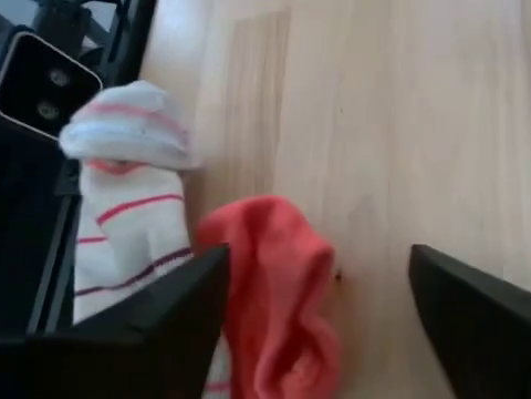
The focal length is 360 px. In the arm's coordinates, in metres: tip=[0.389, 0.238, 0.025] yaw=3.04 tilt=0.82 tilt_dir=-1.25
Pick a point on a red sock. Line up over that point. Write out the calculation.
Red sock: at (274, 293)
Going straight down, the gripper lands at: (324, 259)
Error right in the picture ≈ -0.012 m
Error up in the picture ≈ -0.010 m
Picture right, in the arm's axes = (cos(yaw), sin(yaw)) = (cos(3.04), sin(3.04)) = (-0.995, 0.101)
Picture up, in the arm's axes = (-sin(yaw), cos(yaw)) = (-0.101, -0.995)
Move = error right × picture right + error up × picture up = -0.012 × (-0.995, 0.101) + (-0.010) × (-0.101, -0.995) = (0.013, 0.009) m
Goal = tip + move = (0.389, 0.238) + (0.013, 0.009) = (0.402, 0.247) m
Length of the move = √(0.013² + 0.009²) = 0.016 m
Already lined up (within 0.02 m)? 0.016 < 0.02, so yes
